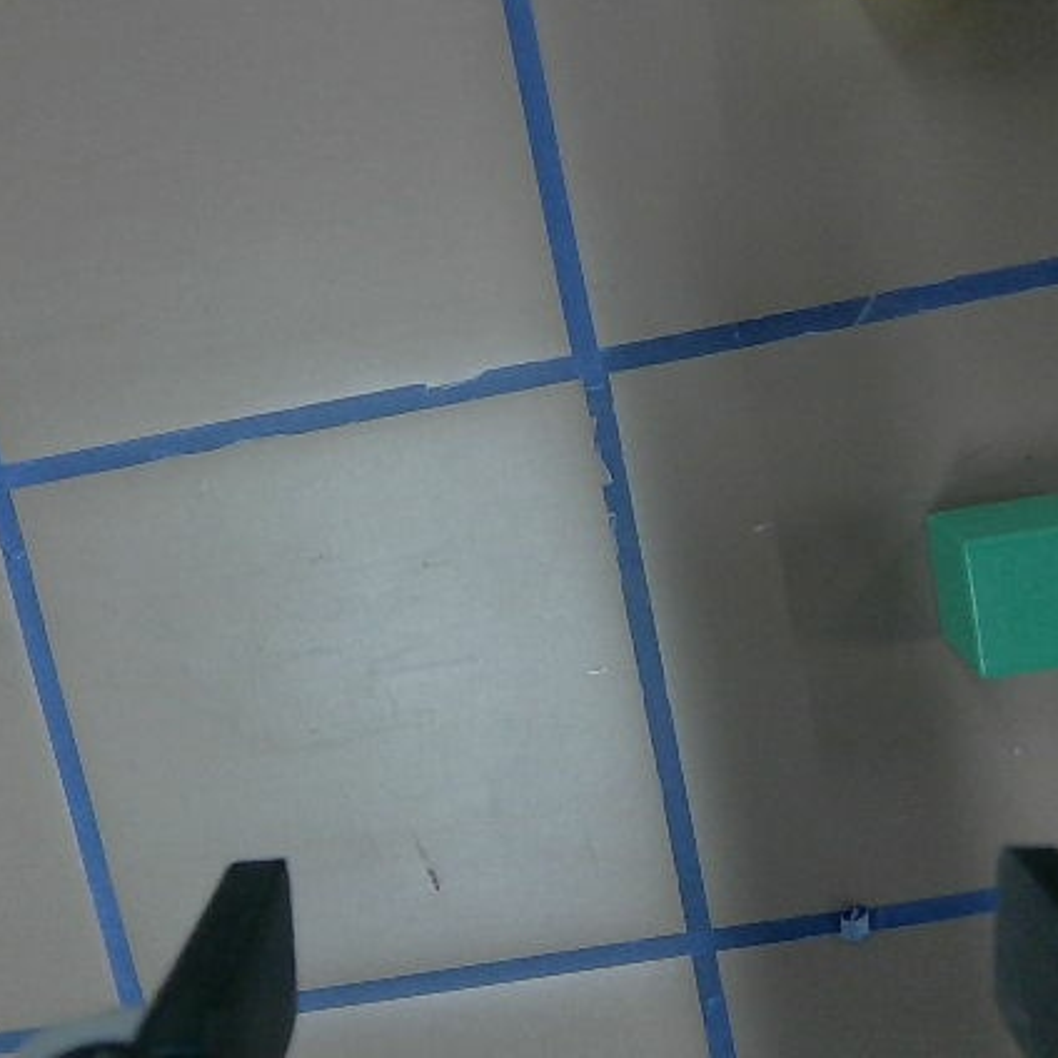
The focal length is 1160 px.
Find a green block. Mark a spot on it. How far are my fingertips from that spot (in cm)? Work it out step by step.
Where the fingertips would meet: at (635, 878), depth: about 16.0 cm
Green block: at (1024, 570), depth: about 38.8 cm
Forward = object depth - fingertip depth = 38.8 - 16.0 = 22.8 cm
Right of the fingertips: about 14.8 cm
Down from the fingertips: about -2.2 cm
Distance = sqrt(forward^2 + right^2 + down^2) = sqrt(22.8^2 + 14.8^2 + (-2.2)^2) = 27.3 cm
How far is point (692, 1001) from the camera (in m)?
0.472
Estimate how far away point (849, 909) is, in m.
0.462
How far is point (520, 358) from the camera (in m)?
0.435
